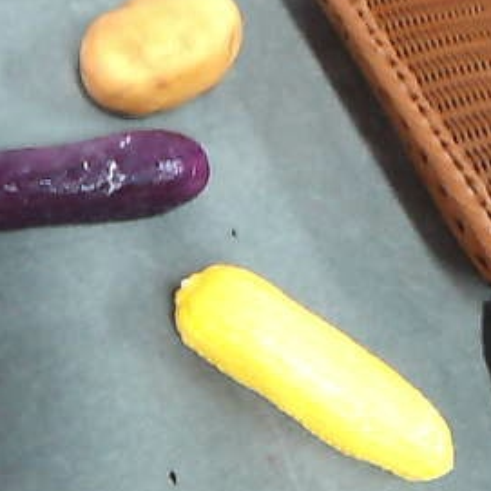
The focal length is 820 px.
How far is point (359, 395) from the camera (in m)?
0.34
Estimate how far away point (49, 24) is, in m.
0.48
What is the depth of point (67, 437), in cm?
34.6
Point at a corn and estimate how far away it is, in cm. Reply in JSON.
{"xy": [314, 372], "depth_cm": 34.2}
